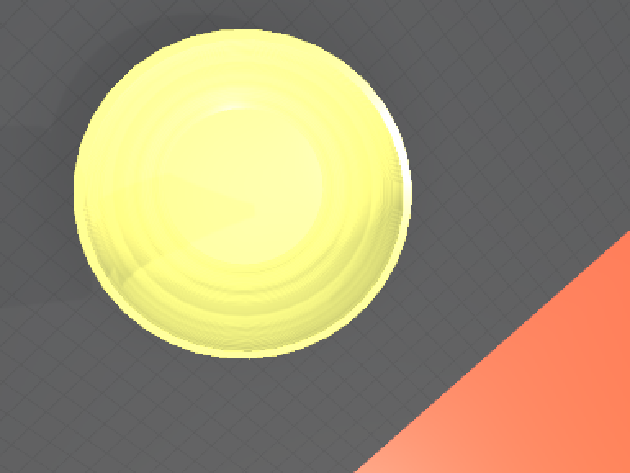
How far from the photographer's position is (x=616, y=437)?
327 mm

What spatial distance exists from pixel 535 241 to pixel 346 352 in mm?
101

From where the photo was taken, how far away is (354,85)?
8.42 inches

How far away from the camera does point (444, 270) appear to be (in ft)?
0.910

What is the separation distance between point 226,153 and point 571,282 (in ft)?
0.572

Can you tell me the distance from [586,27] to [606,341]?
15.2 cm

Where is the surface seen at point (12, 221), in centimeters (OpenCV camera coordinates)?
(-11.4, -0.5, 24.0)

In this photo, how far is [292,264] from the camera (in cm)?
25.6

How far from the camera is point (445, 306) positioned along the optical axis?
0.927 ft

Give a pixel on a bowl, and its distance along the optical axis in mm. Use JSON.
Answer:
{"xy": [243, 193], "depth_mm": 248}

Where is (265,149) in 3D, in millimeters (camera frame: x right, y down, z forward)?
(-19, -33, 244)

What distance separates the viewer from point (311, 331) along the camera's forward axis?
23.8cm

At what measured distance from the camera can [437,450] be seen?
30.9cm

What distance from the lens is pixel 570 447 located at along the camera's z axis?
1.062 ft
